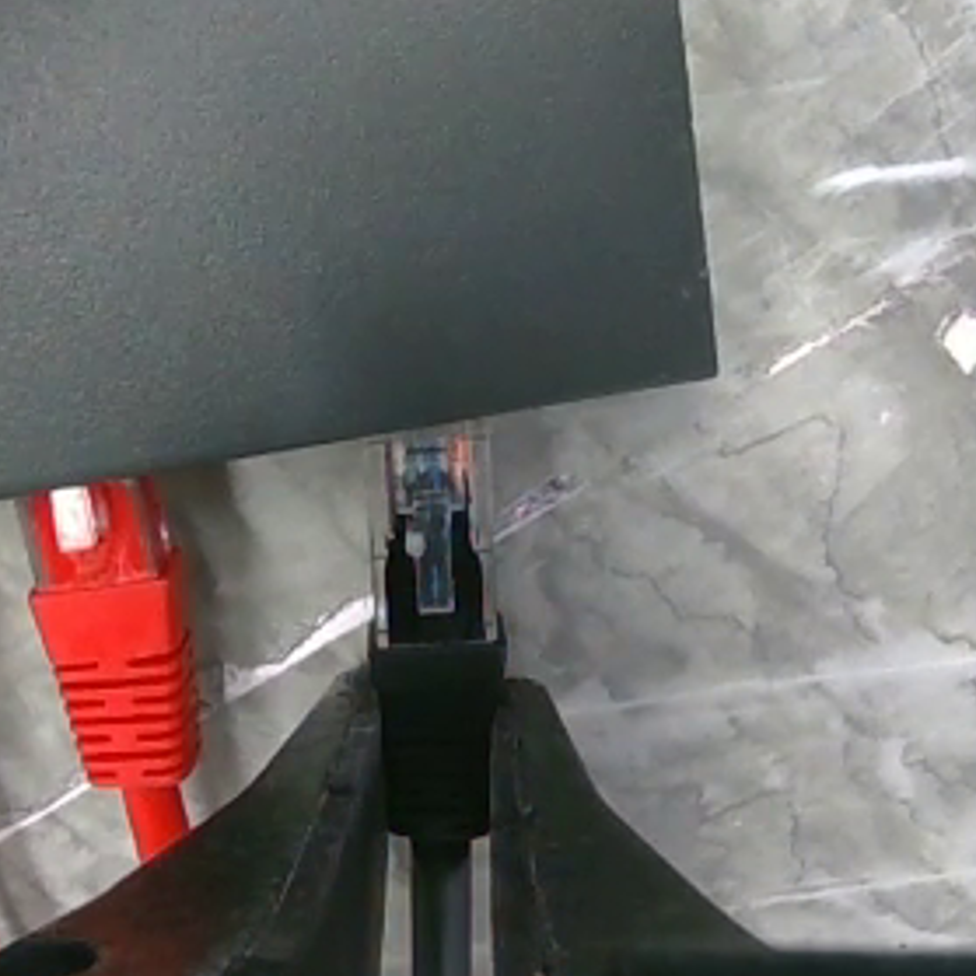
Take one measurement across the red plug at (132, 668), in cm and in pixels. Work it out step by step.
True span ≈ 1.2 cm
Edges: (58, 681), (189, 659)
Span in the image = √((189 − 58)² + (681 − 659)²) = 133 px
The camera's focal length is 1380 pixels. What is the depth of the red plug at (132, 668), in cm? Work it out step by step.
Distance from the camera = focal length × true span / span in the image = 1380 × 1.2 / 133 = 12.5 cm
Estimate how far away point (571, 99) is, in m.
0.107
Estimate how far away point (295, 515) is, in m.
0.144
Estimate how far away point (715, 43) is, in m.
0.130
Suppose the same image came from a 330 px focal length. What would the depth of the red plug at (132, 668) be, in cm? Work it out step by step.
Distance from the camera = focal length × true span / span in the image = 330 × 1.2 / 133 = 3.0 cm
